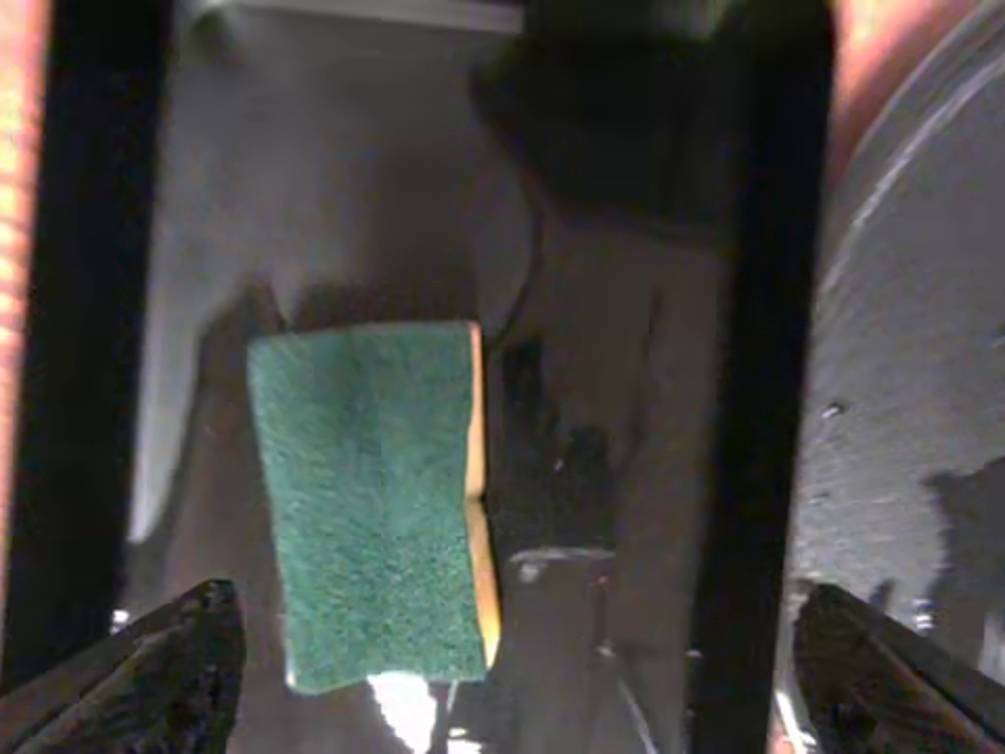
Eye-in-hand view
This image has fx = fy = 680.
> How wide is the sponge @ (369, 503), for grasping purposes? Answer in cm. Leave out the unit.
5.1
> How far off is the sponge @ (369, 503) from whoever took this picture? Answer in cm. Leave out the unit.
16.7
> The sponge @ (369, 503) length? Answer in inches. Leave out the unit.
3.4
